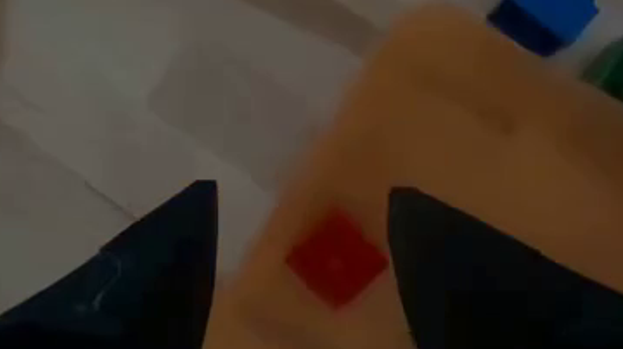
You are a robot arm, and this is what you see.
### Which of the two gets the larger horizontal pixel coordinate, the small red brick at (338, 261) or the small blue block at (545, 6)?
The small blue block.

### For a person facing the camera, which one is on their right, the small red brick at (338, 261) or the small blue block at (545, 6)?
The small red brick.

